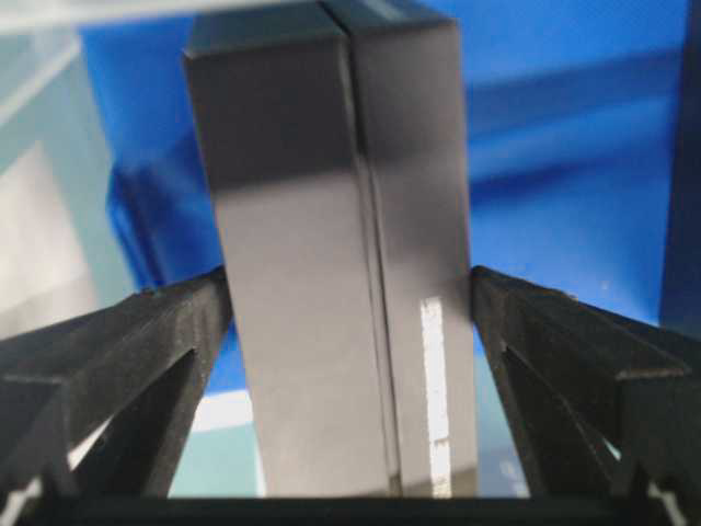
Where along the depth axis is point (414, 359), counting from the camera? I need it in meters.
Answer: 0.161
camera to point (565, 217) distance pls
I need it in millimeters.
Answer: 254
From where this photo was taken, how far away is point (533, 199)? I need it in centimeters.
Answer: 25.1
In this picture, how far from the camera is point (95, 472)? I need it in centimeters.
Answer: 12.6
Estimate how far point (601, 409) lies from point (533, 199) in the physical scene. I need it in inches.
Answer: 6.3
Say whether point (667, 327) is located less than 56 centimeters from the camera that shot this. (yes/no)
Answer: Yes.
